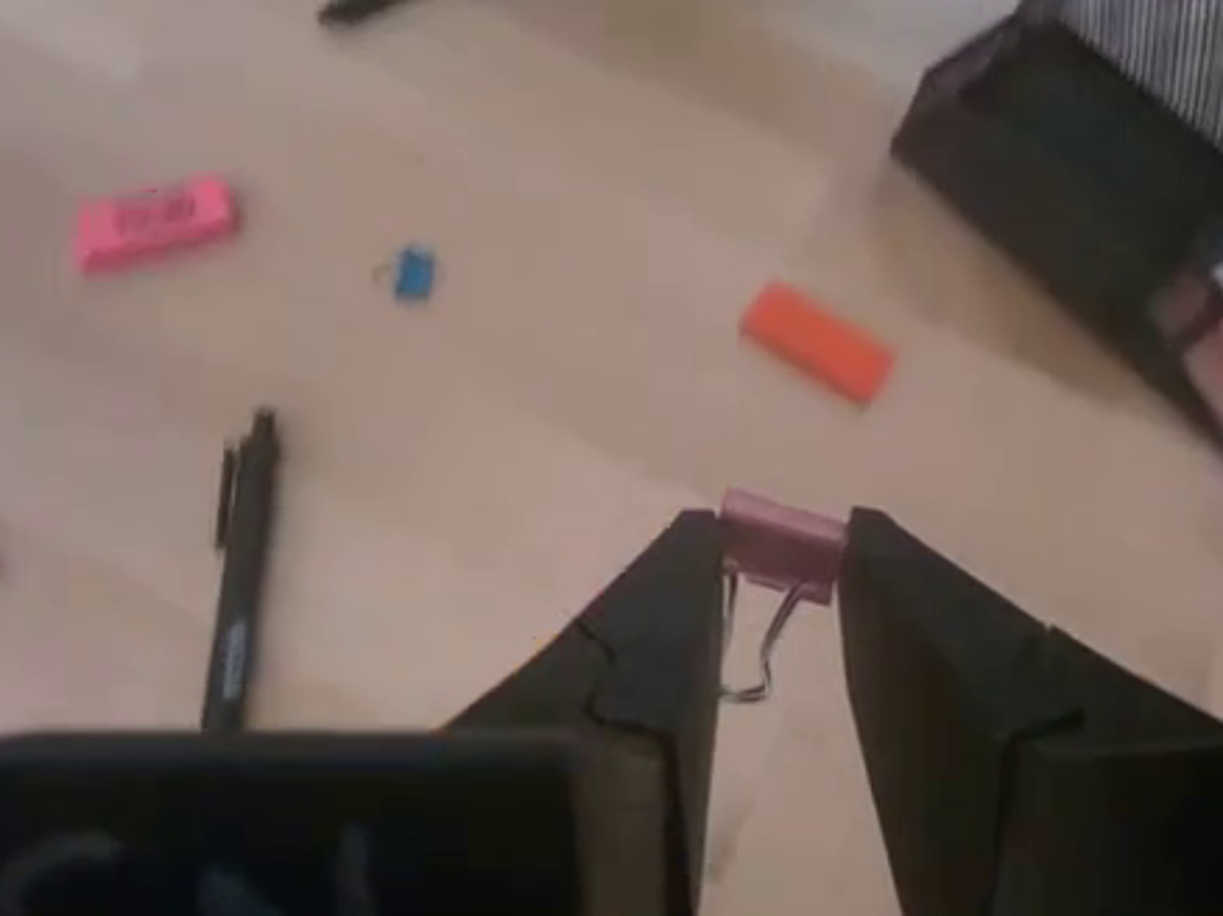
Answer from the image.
Prompt: Please, the length of the pink eraser at (154, 219)?
Response: ~52mm

Prompt: what is distance between the small pink binder clip at (780, 545) and the pink eraser at (154, 219)
Response: ~275mm

Prompt: Need to know the nearer one: the red eraser at (816, 339) or the small pink binder clip at (780, 545).
Response: the small pink binder clip

Prompt: whats closer to the camera the black pen at (235, 596) or the pink eraser at (154, 219)
Response: the black pen

